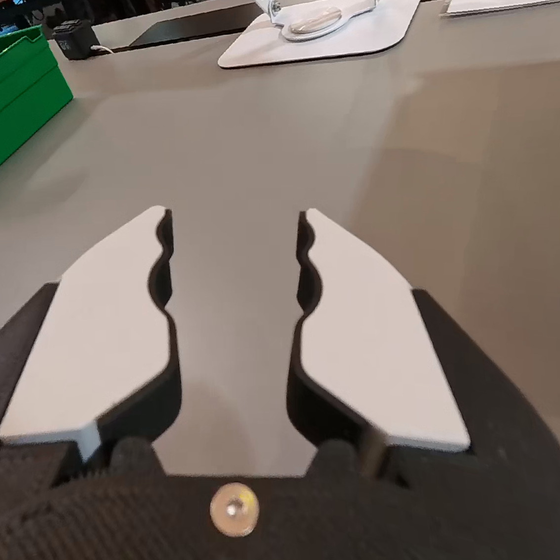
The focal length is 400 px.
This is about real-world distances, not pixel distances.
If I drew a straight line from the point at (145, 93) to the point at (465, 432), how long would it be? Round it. 54 centimeters
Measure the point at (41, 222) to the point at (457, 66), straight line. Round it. 41 centimeters
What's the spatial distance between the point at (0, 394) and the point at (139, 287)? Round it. 3 centimeters
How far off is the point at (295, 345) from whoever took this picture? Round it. 8 centimeters
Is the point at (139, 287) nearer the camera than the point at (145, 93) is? yes
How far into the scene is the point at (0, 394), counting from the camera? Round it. 7 centimeters
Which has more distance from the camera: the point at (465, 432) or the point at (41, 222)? the point at (41, 222)
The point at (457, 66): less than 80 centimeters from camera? yes
